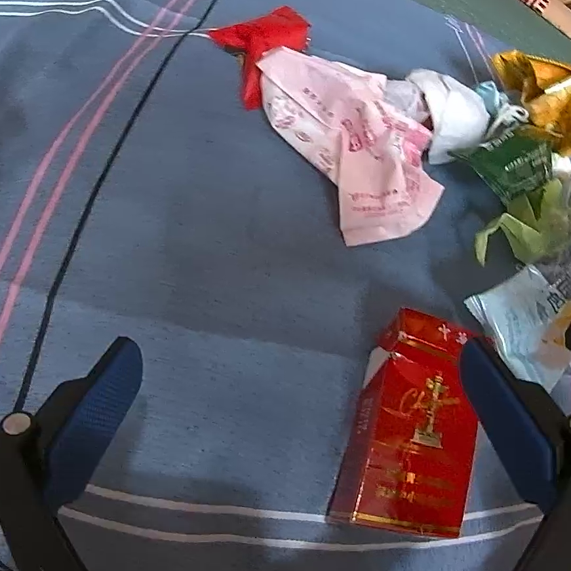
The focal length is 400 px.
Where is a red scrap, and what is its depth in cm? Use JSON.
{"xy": [263, 33], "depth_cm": 25.2}
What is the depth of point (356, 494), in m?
0.13
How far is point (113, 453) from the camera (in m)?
0.13
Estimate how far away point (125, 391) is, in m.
0.10
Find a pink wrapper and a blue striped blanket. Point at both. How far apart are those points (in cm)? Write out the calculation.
Pink wrapper: pixel (354, 143), depth ≈ 21.5 cm
Blue striped blanket: pixel (66, 200), depth ≈ 18.3 cm
Gap in the image plane ≈ 15.4 cm
Depth gap = 21.5 - 18.3 = 3.2 cm
Straight-line distance = √(gap in the image plane² + depth gap²) = √(15.4² + 3.2²) = 15.7 cm
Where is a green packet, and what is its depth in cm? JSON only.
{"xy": [508, 165], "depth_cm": 23.6}
